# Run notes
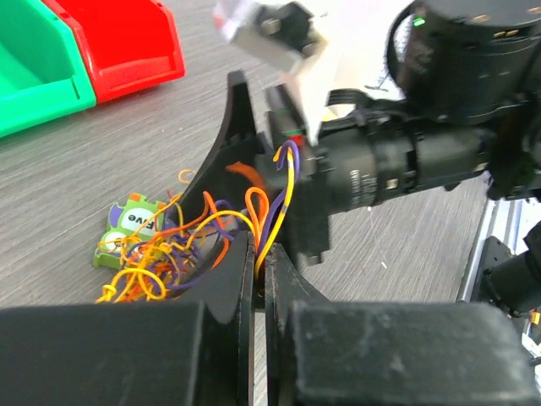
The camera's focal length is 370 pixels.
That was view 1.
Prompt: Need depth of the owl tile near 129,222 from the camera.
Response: About 302 millimetres.

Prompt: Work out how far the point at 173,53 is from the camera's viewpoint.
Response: About 413 millimetres.

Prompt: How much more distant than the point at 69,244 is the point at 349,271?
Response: About 108 millimetres.

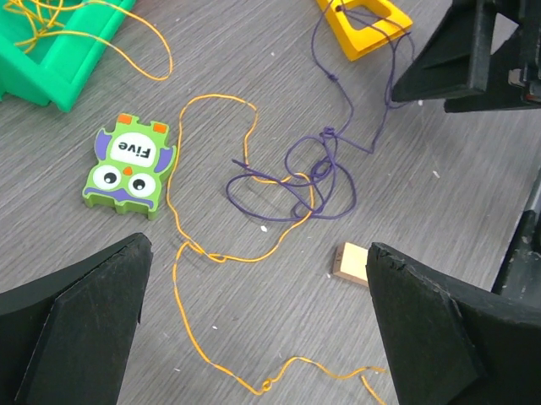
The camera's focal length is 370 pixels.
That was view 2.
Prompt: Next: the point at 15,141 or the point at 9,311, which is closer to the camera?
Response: The point at 9,311.

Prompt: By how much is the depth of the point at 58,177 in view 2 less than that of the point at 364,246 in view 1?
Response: 179 millimetres.

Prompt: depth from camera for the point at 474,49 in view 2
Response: About 242 millimetres.

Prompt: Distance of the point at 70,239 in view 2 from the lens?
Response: About 239 millimetres.

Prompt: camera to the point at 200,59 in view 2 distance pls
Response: About 320 millimetres.

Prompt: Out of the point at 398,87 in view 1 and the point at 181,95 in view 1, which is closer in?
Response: The point at 398,87 in view 1.

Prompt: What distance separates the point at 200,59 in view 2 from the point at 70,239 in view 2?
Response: About 185 millimetres.

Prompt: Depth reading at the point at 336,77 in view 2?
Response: About 360 millimetres.

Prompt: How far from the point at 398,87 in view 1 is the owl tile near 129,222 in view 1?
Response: About 227 millimetres.

